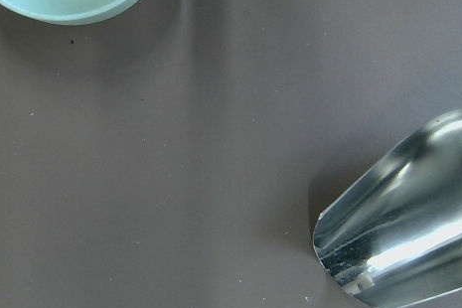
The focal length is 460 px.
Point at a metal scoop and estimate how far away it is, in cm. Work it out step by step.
Pixel: (417, 243)
Endpoints: (398, 144), (446, 294)
Span in pixels = sqrt((446 - 398)^2 + (294 - 144)^2) = 157 px
Physical span ≈ 9.8 cm
Depth = focal length * physical span / span in pixels = 460 * 9.8 / 157 = 28.7 cm
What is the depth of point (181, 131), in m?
0.318
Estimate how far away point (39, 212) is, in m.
0.318
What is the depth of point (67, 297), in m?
0.311
